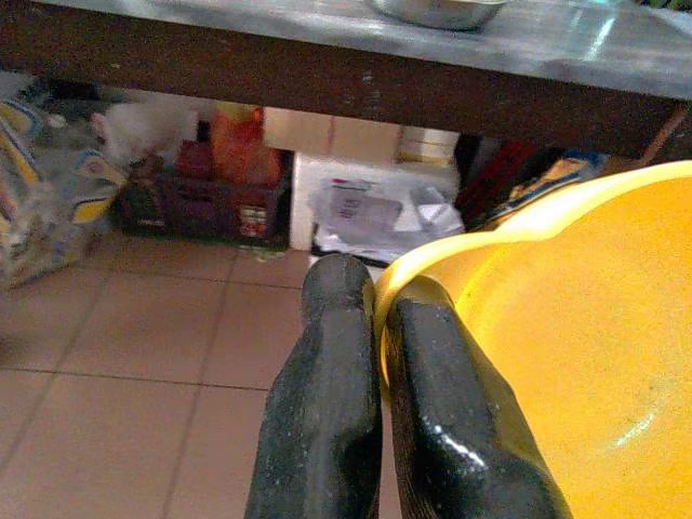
Checking: how far is the point at (398, 96) from my camera right now?
1: 232 mm
2: 748 mm
3: 417 mm
Answer:
3
Please tell me the depth of the point at (555, 269) as seen from the camera.
1: 131 mm
2: 89 mm
Answer:
1
Looking at this photo, what's the depth of the point at (675, 316)?
1: 136 mm
2: 64 mm
Answer:
1
camera to the point at (589, 454) distance pls
1: 145 mm
2: 93 mm
Answer:
1
Quick check: how far is the point at (675, 316) from the point at (361, 269)?
1: 110 mm
2: 54 mm
3: 226 mm
Answer:
1
